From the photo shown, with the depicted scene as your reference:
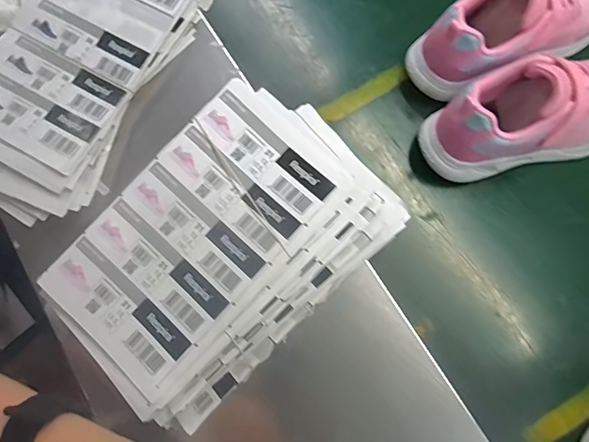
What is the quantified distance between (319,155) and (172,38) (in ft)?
0.625

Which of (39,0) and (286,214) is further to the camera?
(39,0)

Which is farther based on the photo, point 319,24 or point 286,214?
point 319,24

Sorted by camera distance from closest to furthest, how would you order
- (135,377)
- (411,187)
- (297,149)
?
(135,377), (297,149), (411,187)

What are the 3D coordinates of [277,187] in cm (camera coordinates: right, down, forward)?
(-1.5, -2.8, 38.8)

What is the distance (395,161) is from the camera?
18.62 inches

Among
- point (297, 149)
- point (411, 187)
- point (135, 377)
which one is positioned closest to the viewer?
point (135, 377)

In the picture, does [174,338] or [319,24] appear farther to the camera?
[319,24]

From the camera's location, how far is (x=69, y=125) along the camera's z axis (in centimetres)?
41.0

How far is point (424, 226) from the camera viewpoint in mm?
456

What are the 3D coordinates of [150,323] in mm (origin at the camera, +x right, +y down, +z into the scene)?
(-117, 83, 366)

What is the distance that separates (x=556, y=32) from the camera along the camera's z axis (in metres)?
0.433

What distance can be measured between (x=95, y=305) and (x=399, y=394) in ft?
0.935

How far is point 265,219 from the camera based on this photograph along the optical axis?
0.382 m

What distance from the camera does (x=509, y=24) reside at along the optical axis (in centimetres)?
43.8

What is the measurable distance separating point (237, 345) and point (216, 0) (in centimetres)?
37.1

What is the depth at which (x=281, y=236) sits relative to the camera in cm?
37.8

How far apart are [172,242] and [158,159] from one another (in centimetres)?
7.1

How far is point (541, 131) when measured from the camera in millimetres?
399

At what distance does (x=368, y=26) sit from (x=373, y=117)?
10.8 cm

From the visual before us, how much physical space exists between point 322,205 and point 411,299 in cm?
14.2

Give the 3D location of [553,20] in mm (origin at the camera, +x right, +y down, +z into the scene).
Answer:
(227, -177, 421)

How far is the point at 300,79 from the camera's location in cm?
48.6
